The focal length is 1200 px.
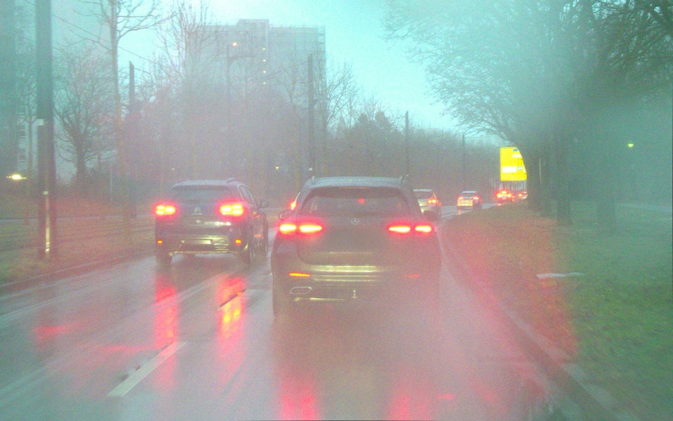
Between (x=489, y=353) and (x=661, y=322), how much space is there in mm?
1826

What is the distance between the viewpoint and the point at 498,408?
1210cm

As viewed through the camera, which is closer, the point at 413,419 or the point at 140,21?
the point at 413,419

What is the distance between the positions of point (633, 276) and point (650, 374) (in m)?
8.40

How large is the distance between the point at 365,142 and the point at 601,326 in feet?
9.80

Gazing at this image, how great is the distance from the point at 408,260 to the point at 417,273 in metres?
0.16

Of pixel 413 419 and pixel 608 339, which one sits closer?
pixel 608 339

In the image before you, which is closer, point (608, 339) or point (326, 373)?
point (608, 339)

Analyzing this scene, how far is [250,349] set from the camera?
11.8 m

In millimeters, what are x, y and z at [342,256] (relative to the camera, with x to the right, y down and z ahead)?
(83, 513, 12314)

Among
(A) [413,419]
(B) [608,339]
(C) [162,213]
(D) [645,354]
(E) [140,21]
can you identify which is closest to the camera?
(D) [645,354]

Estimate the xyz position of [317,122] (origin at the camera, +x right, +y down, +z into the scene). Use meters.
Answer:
(-0.18, -0.84, 12.25)

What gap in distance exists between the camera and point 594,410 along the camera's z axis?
800 centimetres

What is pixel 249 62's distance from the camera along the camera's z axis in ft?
157

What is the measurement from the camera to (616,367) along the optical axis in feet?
29.9

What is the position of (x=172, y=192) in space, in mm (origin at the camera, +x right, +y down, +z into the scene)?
(-2989, -244, 22178)

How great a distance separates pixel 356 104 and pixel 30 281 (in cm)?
754

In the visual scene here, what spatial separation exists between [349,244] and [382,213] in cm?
46

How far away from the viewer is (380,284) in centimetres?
1223

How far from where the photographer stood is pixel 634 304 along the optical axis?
1312 cm

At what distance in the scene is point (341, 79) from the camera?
1223 centimetres

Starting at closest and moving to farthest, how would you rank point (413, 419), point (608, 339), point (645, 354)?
point (645, 354), point (608, 339), point (413, 419)

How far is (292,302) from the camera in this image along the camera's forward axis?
12.3 m
